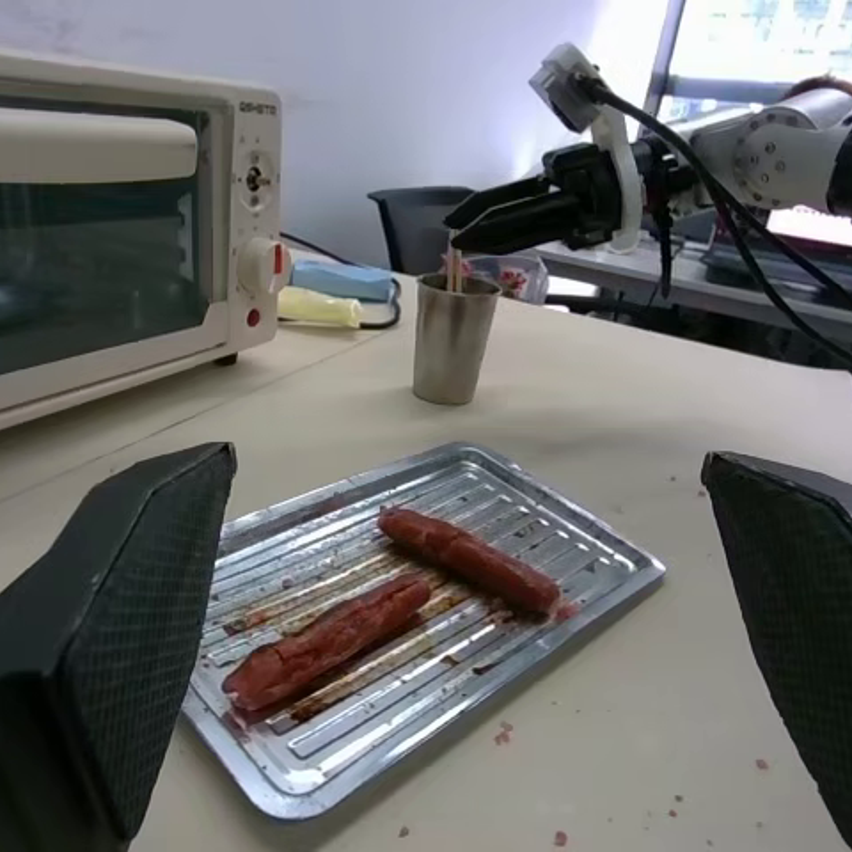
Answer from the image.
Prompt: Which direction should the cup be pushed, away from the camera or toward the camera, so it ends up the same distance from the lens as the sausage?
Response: Toward the camera

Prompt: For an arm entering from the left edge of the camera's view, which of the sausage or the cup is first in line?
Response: The sausage

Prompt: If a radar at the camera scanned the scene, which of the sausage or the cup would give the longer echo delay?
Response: The cup

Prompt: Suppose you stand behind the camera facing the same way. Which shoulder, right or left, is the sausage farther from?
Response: Right

